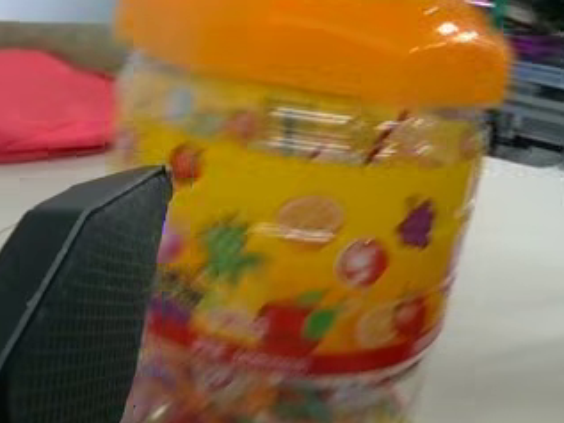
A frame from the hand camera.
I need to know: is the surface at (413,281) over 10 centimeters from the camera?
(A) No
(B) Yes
B
